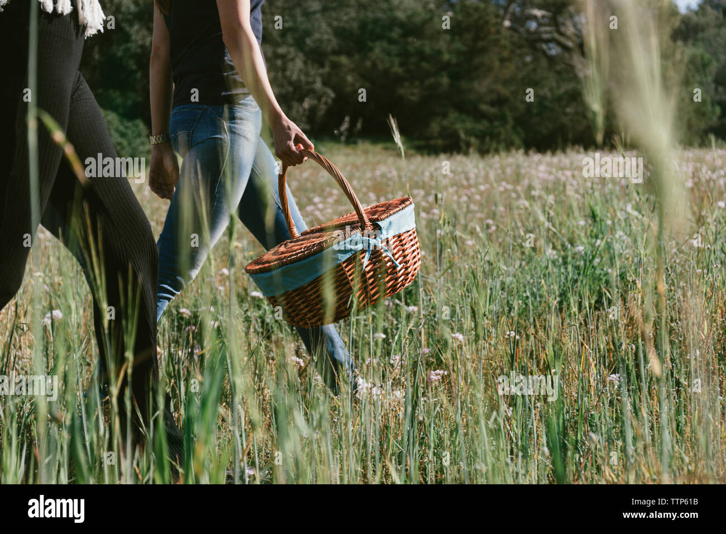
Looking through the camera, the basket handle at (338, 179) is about 2236 mm away.
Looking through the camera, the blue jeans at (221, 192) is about 2296 mm away.
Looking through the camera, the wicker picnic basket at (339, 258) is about 2127 mm away.
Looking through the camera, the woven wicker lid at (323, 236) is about 2326 mm away.
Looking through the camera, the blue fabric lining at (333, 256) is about 2122 mm away.
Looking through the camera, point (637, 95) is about 1683 mm away.
